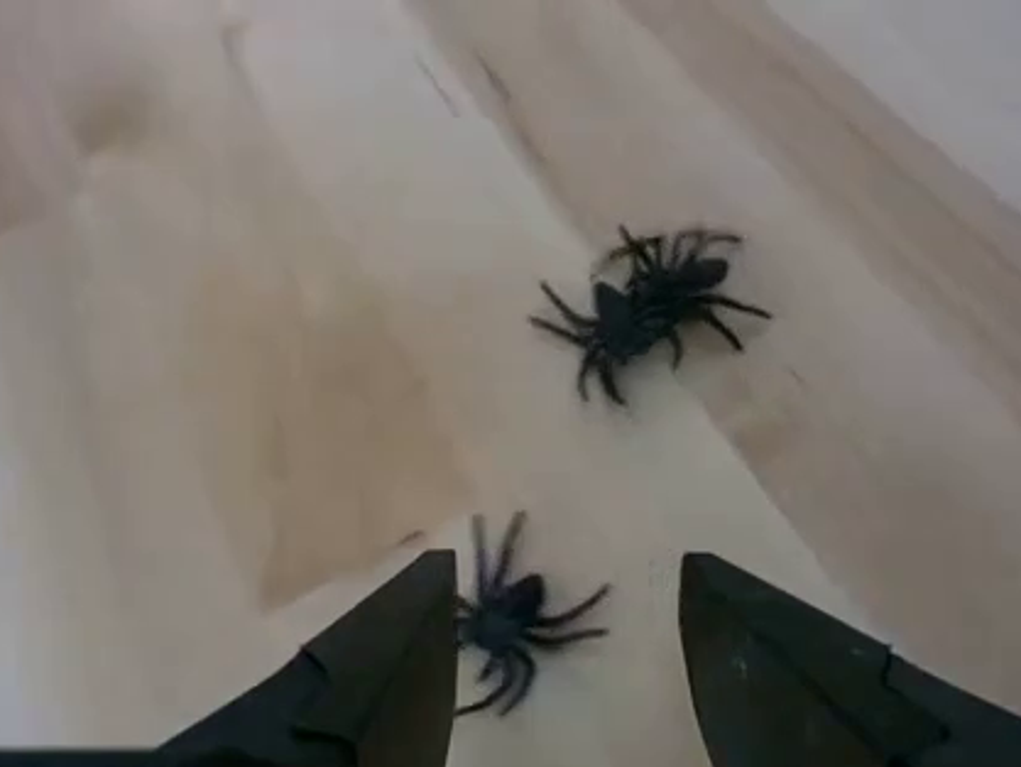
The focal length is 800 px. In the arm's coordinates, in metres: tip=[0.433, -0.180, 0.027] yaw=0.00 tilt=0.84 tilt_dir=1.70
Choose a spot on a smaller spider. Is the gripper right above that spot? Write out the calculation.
Smaller spider: pixel (520, 611)
Spot straight below the gripper: (583, 633)
Offset right in the picture ≈ -0.010 m
Offset up in the picture ≈ 0.004 m
Picture right, in the arm's axes = (cos(yaw), sin(yaw)) = (cos(0.00), sin(0.00)) = (1.000, 0.000)
Picture up, in the arm's axes = (-sin(yaw), cos(yaw)) = (0.000, 1.000)
Move = offset right × picture right + offset up × picture up = -0.010 × (1.000, 0.000) + 0.004 × (0.000, 1.000) = (-0.010, 0.004) m
Goal = tip + move = (0.433, -0.180) + (-0.010, 0.004) = (0.423, -0.176) m
Length of the move = √((-0.010)² + 0.004²) = 0.011 m
Lined up (within 0.02 m)? 0.011 < 0.02, so yes
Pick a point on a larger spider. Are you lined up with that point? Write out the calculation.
Larger spider: pixel (652, 300)
Spot straight below the gripper: (583, 633)
Offset right in the picture ≈ 0.017 m
Offset up in the picture ≈ 0.063 m
Picture right, in the arm's axes = (cos(yaw), sin(yaw)) = (cos(0.00), sin(0.00)) = (1.000, 0.000)
Picture up, in the arm's axes = (-sin(yaw), cos(yaw)) = (0.000, 1.000)
Move = offset right × picture right + offset up × picture up = 0.017 × (1.000, 0.000) + 0.063 × (0.000, 1.000) = (0.017, 0.063) m
Goal = tip + move = (0.433, -0.180) + (0.017, 0.063) = (0.450, -0.117) m
Length of the move = √(0.017² + 0.063²) = 0.065 m
Lined up (within 0.02 m)? 0.065 ≥ 0.02, so no
